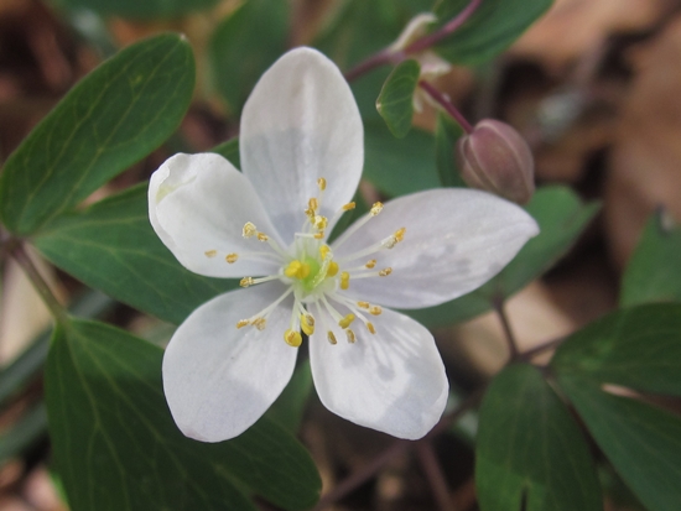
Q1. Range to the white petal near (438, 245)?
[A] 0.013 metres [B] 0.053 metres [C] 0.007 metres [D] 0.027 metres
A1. B

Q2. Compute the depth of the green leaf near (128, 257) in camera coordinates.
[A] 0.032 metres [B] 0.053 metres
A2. B

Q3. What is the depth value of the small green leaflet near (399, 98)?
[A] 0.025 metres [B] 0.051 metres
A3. B

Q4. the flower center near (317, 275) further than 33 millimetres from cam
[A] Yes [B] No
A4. A

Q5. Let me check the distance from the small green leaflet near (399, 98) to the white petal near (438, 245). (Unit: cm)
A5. 0.8 centimetres

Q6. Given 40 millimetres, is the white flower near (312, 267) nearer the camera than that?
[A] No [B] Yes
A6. A

